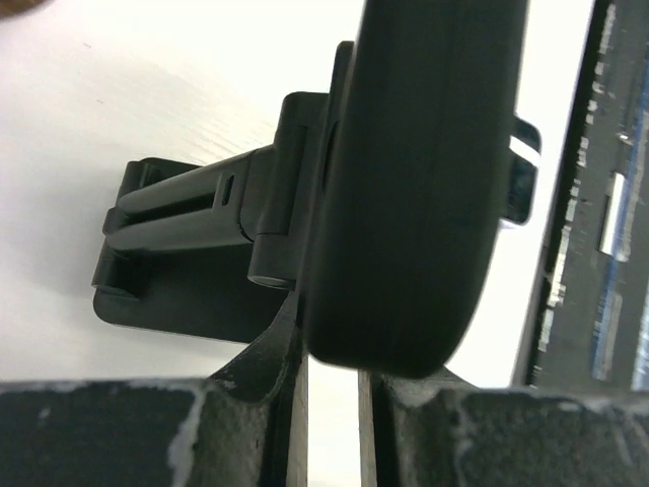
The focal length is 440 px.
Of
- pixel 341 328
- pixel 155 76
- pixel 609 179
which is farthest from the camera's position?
pixel 609 179

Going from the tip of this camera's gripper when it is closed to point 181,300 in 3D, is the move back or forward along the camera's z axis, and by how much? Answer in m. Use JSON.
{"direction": "forward", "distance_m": 0.020}

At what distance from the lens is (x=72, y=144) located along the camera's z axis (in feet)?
0.609

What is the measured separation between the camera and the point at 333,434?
0.063 meters

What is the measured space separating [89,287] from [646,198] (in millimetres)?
417

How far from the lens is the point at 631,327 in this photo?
34.6 centimetres

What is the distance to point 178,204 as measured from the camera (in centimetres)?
13.8

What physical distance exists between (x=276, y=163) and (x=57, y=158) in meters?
0.128

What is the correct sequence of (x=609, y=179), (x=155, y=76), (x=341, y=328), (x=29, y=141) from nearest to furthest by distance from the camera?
1. (x=341, y=328)
2. (x=29, y=141)
3. (x=155, y=76)
4. (x=609, y=179)

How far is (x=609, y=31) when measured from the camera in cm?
35.0

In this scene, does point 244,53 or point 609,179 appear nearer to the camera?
point 244,53

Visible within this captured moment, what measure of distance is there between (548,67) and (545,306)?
0.176 meters

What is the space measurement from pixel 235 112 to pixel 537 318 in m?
0.245

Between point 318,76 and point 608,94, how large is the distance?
0.262 metres

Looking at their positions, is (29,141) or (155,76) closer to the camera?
(29,141)

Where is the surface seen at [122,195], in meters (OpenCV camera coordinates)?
(-0.076, -0.018, 0.168)

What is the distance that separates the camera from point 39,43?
0.182 metres

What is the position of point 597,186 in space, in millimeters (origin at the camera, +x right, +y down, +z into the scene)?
(217, -45, 337)

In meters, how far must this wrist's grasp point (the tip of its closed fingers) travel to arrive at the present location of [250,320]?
0.038

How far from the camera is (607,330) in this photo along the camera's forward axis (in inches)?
13.13

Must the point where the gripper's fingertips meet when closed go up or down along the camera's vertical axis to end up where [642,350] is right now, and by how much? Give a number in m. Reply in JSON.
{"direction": "down", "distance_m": 0.070}

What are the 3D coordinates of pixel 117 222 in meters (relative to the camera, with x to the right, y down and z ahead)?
(-0.072, -0.007, 0.156)

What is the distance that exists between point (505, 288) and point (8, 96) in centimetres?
28.6

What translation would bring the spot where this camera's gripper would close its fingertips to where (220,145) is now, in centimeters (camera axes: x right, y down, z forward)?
(-5.3, -6.6, 6.2)

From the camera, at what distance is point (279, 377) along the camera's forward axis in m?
0.076

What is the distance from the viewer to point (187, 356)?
202mm

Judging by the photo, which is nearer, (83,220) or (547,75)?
(83,220)
